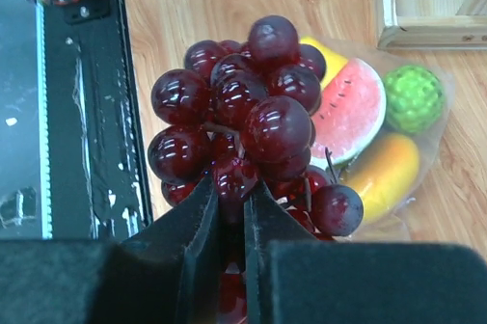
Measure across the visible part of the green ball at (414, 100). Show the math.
True span ≈ 7.6 cm
Edges: (413, 65), (416, 134)
Apparent span = √((416 - 413)² + (134 - 65)²) = 69 px
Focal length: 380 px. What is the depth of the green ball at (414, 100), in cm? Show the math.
Distance = focal length × true span / apparent span = 380 × 7.6 / 69 = 41.9 cm
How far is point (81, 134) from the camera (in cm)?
50.5
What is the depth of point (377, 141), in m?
0.411
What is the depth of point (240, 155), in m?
0.119
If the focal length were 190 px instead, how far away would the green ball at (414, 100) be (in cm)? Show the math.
Distance = focal length × true span / apparent span = 190 × 7.6 / 69 = 20.9 cm
